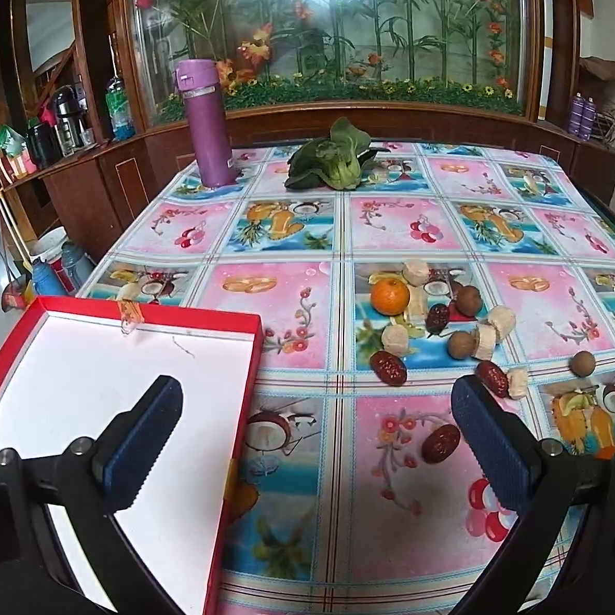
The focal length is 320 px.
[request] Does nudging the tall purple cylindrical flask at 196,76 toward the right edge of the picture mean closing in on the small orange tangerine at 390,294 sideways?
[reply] yes
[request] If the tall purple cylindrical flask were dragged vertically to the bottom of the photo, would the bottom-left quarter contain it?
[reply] yes
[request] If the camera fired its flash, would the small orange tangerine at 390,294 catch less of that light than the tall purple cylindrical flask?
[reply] no
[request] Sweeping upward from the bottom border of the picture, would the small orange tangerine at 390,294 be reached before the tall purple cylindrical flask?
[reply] yes
